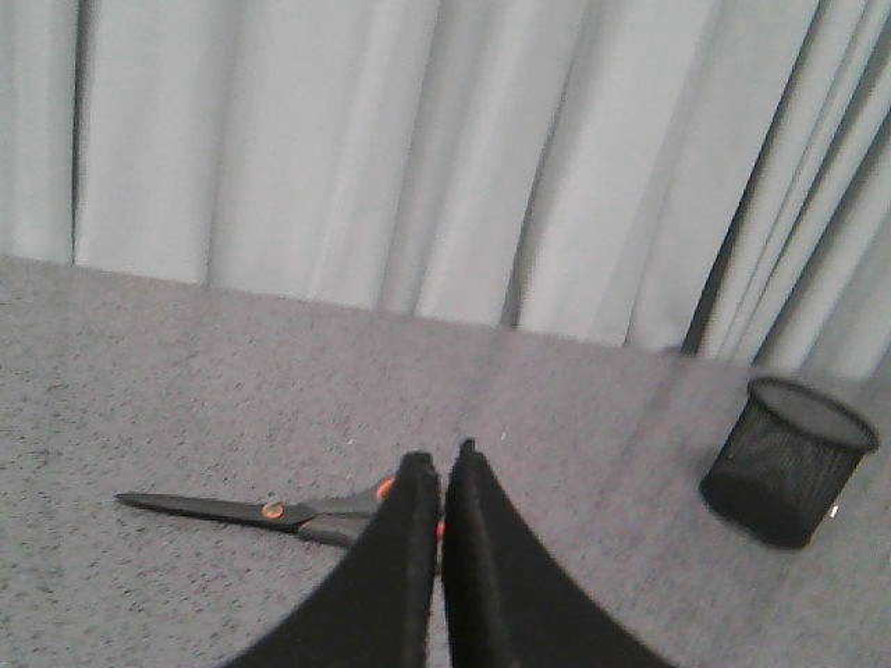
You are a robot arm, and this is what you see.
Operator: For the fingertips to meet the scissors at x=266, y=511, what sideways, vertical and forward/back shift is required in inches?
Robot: Left: 3.7 inches / down: 6.5 inches / forward: 8.6 inches
